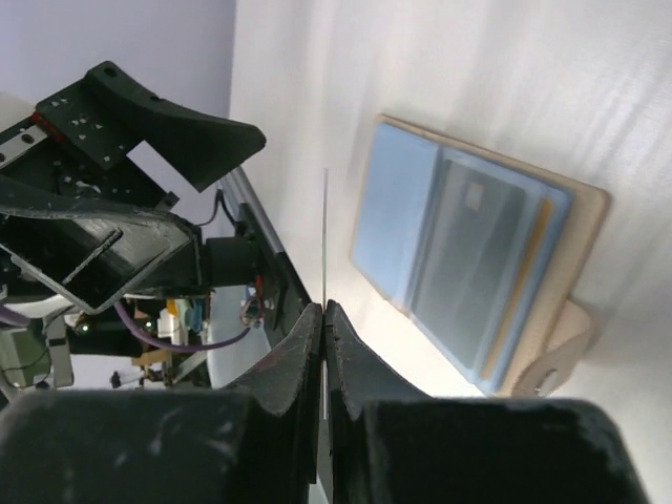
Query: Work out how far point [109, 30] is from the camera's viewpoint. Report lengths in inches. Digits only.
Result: 23.0
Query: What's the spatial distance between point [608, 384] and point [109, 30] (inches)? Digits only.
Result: 28.0
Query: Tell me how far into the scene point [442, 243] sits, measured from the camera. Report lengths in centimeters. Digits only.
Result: 20.4
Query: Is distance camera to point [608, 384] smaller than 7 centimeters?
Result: no
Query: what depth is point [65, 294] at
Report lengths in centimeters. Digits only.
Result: 21.0
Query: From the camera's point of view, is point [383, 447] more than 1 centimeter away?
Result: yes
